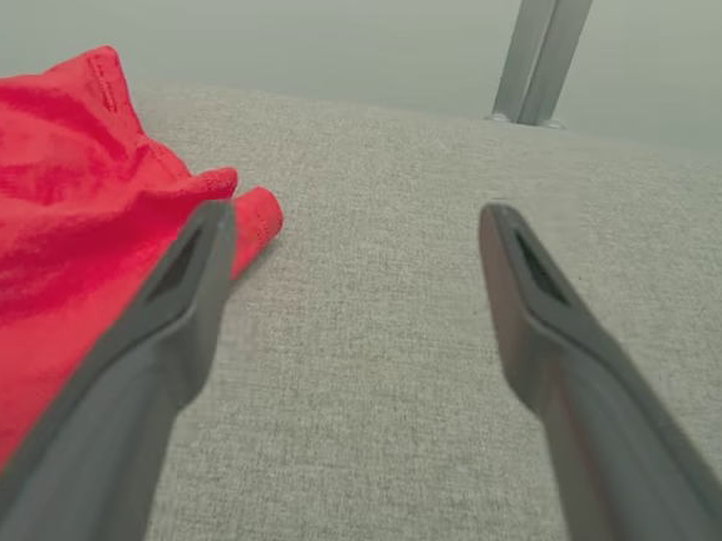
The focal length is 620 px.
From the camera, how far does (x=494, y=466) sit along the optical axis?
21.5 cm

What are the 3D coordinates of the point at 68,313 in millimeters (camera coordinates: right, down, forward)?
(-107, 15, 222)

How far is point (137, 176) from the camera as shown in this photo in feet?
0.969

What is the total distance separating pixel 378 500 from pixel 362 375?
4.6 centimetres

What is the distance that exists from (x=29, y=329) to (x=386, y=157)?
0.216 meters

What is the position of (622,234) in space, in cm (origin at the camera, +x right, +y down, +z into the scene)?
(13.6, -2.0, 32.5)

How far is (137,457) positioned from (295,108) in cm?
35.8

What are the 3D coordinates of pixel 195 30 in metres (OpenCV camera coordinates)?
(-0.193, -0.278, 0.676)

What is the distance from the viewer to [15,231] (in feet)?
0.702

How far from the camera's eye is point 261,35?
68.0 cm

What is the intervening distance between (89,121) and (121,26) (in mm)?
451

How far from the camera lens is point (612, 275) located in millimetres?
296

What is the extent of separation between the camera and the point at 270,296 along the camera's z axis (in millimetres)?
257

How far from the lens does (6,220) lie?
215mm

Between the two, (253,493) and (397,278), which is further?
(397,278)

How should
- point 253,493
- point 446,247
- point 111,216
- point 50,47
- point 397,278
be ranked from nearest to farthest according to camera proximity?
point 253,493 → point 111,216 → point 397,278 → point 446,247 → point 50,47

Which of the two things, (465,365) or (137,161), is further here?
(137,161)

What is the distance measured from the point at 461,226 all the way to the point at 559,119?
0.503 meters

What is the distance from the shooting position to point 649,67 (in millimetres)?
702

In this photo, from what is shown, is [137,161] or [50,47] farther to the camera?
[50,47]

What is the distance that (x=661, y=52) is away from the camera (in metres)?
0.690

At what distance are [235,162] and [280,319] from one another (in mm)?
123

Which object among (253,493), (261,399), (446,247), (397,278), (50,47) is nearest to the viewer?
(253,493)
